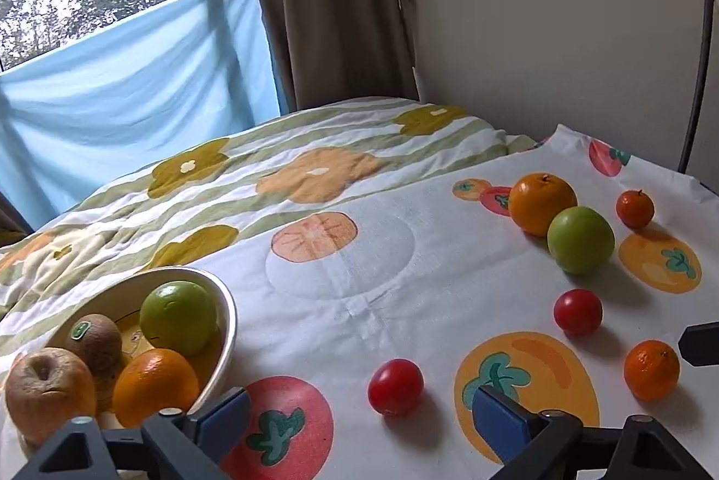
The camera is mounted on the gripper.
Grasp planning: width of the red tomato at (394, 387)? Tell me briefly. Looks like 3.2 centimeters.
Straight-line distance, the red tomato at (394, 387) to the bowl at (224, 326)? Tell me briefly. approx 12.6 centimeters
Of the bowl at (224, 326) and the red tomato at (394, 387), which is a longer way from the camera? Answer in a sentence. The farther one is the bowl.
